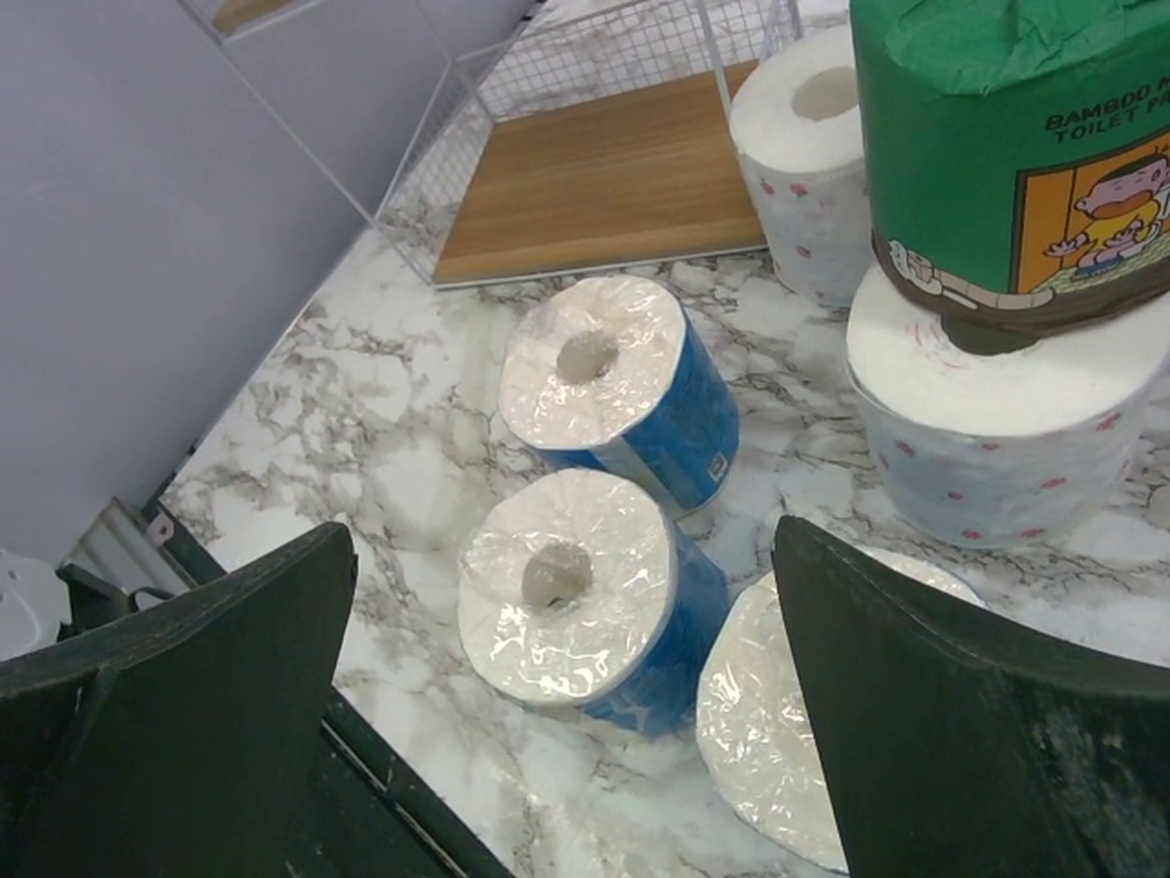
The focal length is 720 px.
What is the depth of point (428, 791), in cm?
41.6
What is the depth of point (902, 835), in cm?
8.8
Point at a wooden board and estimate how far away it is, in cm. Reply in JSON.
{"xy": [624, 178], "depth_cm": 57.1}
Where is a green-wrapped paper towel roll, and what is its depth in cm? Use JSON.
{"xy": [1017, 114], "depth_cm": 18.9}
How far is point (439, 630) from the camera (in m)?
0.46
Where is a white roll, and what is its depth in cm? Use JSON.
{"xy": [794, 110], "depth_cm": 37.8}
